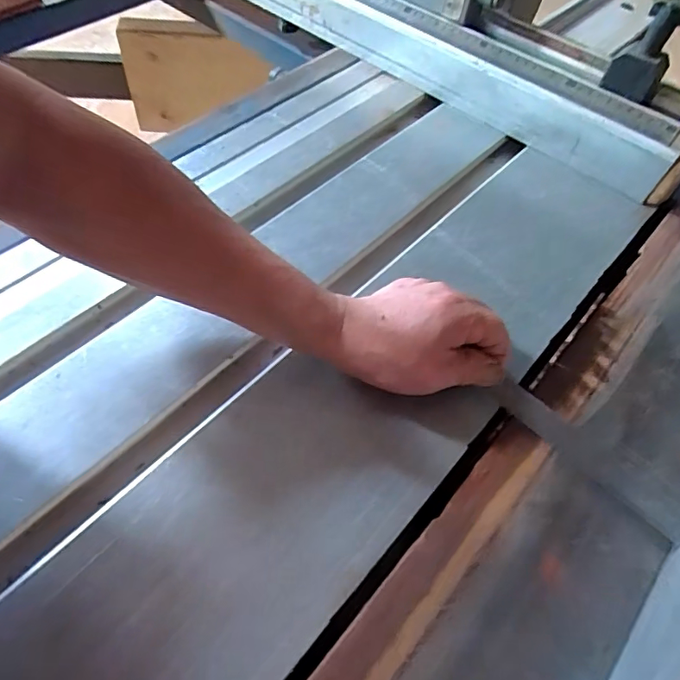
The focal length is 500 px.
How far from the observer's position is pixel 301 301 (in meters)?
0.316

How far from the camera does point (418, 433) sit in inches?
13.70

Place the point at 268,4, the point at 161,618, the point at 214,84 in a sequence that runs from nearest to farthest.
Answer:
1. the point at 161,618
2. the point at 268,4
3. the point at 214,84

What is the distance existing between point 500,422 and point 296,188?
0.281m

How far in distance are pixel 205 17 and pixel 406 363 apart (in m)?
0.709

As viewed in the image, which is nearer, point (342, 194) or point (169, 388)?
point (169, 388)

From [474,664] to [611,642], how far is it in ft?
0.259

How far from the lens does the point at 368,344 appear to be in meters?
0.324

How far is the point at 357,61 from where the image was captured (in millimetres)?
615

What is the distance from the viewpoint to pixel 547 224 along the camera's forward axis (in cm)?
48.5

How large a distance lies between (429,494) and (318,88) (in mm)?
470

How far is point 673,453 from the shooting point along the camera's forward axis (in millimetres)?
365

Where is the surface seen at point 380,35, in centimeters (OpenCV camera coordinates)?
(4.6, -35.5, 57.9)

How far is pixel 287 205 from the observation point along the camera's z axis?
1.522 ft

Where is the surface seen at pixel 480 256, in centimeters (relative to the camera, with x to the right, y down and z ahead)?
(12.3, -7.4, 45.2)

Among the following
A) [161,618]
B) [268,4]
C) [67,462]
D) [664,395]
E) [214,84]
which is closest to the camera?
[161,618]

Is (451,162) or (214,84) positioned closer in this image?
(451,162)

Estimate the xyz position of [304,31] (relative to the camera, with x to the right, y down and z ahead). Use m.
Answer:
(-0.050, -0.422, 0.671)

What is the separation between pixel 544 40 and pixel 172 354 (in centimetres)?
50.9

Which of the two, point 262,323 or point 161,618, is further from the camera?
point 262,323

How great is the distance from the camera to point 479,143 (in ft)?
1.789

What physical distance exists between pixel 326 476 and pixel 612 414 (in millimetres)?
213

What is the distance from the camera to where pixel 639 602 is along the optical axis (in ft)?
1.011
